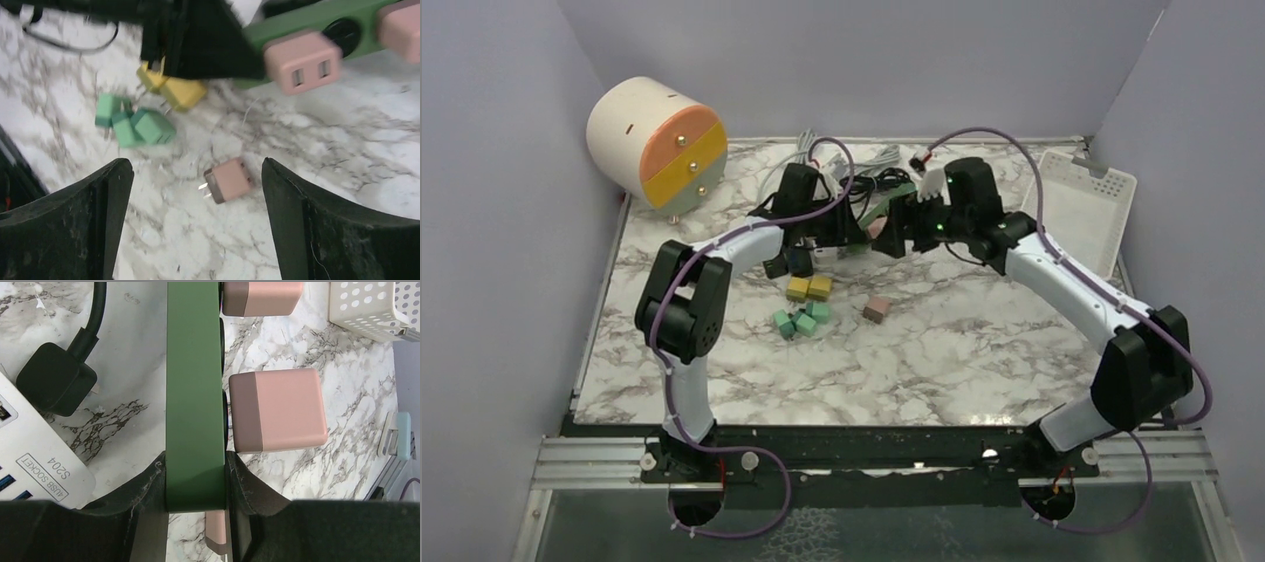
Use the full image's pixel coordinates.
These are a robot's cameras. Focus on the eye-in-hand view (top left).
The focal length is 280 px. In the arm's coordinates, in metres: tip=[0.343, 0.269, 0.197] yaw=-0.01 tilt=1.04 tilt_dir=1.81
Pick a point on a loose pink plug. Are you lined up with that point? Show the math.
Loose pink plug: pixel (228, 180)
Where the gripper would land if lowered vertically: (265, 161)
Error right in the picture ~ -0.037 m
Error up in the picture ~ -0.019 m
Picture right, in the arm's axes = (cos(yaw), sin(yaw)) = (cos(-0.01), sin(-0.01)) = (1.000, -0.010)
Picture up, in the arm's axes = (-sin(yaw), cos(yaw)) = (0.010, 1.000)
Move = error right * picture right + error up * picture up = -0.037 * (1.000, -0.010) + (-0.019) * (0.010, 1.000) = (-0.037, -0.019) m
Goal = tip + move = (0.343, 0.269) + (-0.037, -0.019) = (0.306, 0.250) m
Distance to move = sqrt((-0.037)**2 + (-0.019)**2) = 0.042 m
Lined up (within 0.02 m)? 0.042 >= 0.02, so no
